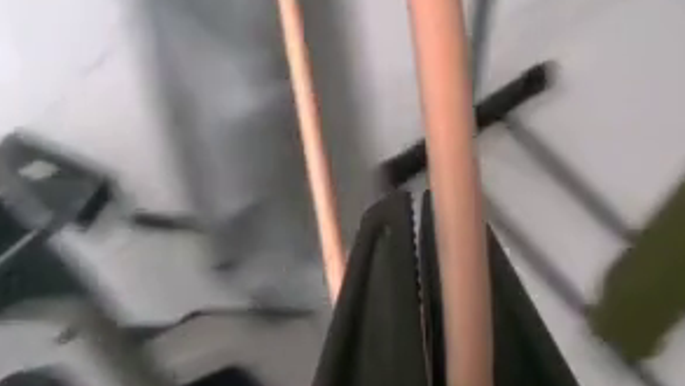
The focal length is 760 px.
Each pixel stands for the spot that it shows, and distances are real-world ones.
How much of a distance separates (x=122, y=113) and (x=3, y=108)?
8.37 inches

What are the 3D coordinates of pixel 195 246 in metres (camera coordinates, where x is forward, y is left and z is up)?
(1.196, 0.233, -0.087)

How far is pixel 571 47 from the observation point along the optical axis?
4.511 feet

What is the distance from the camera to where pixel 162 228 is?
1211 millimetres

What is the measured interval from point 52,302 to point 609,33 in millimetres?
1230

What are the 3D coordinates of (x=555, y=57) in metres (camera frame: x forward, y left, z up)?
(1.365, -0.384, 0.243)

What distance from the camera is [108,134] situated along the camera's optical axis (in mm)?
1299

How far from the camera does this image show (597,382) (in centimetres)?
107.7

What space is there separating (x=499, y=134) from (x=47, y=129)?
774 mm

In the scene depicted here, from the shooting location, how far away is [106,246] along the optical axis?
120.5 cm

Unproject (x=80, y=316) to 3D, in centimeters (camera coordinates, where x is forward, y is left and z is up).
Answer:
(38.3, 13.4, -6.4)

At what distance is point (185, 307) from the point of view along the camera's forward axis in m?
1.151

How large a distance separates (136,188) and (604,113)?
2.635 ft

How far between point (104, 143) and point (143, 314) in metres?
0.318

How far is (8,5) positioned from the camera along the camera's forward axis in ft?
4.717

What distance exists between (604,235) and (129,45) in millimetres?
895

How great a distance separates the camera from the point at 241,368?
2.836 ft

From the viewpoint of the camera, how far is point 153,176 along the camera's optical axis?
4.123 feet
